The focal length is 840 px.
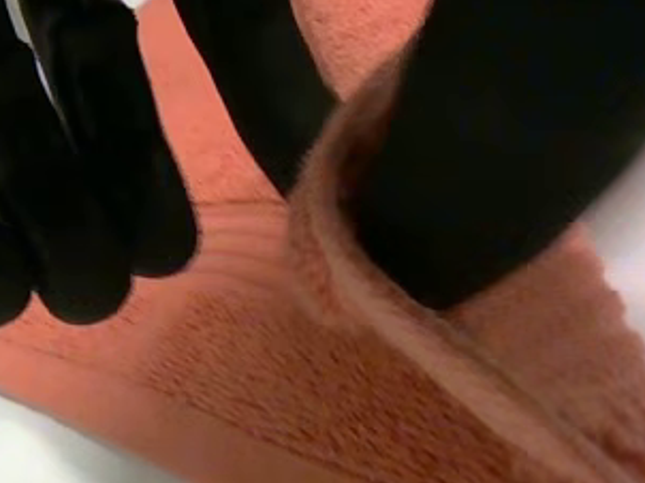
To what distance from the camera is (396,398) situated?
0.499ft

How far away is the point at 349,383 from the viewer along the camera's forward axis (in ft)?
0.527

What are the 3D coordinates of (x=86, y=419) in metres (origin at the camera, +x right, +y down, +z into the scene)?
(-0.058, 0.044, 0.199)

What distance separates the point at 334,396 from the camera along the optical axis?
160mm

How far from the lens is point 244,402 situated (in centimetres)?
17.3

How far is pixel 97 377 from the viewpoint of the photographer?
208mm

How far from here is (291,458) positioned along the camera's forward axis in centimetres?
15.6

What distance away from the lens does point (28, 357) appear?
233 millimetres

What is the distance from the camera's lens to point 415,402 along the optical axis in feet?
0.488

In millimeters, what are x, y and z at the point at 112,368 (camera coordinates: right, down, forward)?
(-53, 32, 207)

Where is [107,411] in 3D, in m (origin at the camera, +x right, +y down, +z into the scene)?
(-0.052, 0.041, 0.197)

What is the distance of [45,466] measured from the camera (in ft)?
0.675
